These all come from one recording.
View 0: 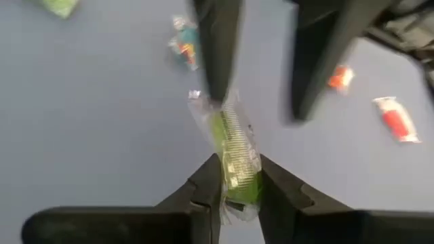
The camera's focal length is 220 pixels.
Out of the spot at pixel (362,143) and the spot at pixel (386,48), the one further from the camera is the spot at pixel (386,48).
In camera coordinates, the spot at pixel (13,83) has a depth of 14.9cm.
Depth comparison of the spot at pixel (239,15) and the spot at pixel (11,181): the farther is the spot at pixel (11,181).
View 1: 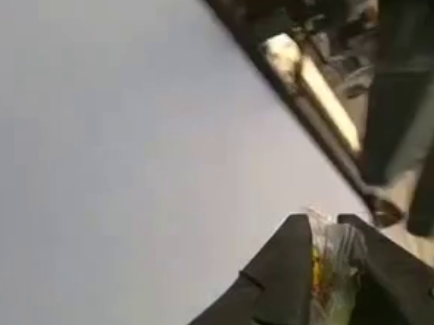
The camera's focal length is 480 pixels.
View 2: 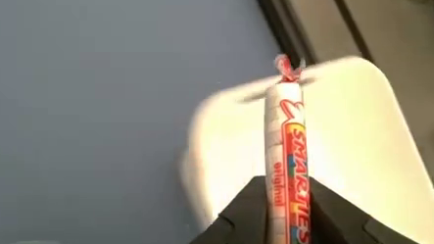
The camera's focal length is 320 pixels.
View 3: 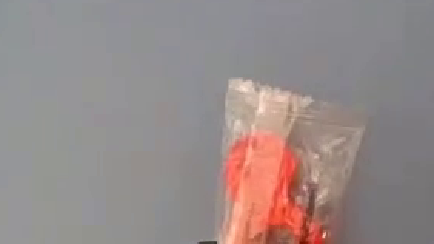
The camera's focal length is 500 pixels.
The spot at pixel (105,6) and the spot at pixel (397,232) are 11.3cm apart.
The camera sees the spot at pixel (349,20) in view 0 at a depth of 9.1cm.
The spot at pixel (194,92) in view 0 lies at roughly 20.6cm from the camera.
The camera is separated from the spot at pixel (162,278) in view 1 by 30.2cm.
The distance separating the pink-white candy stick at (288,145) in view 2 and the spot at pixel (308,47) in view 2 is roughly 20.5cm.
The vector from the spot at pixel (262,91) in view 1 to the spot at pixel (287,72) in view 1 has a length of 5.4cm.
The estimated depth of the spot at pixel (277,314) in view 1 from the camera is 6.2cm.
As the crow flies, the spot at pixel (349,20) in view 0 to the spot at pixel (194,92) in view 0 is 14.0cm.
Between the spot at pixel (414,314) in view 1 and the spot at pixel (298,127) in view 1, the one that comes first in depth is the spot at pixel (414,314) in view 1.
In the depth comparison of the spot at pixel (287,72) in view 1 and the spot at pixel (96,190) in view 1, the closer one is the spot at pixel (96,190) in view 1.
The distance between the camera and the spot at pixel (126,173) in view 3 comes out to 15.2cm.
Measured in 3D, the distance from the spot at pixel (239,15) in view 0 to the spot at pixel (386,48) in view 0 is 51.8cm.
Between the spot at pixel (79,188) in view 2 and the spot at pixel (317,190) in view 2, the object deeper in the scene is the spot at pixel (79,188) in view 2.
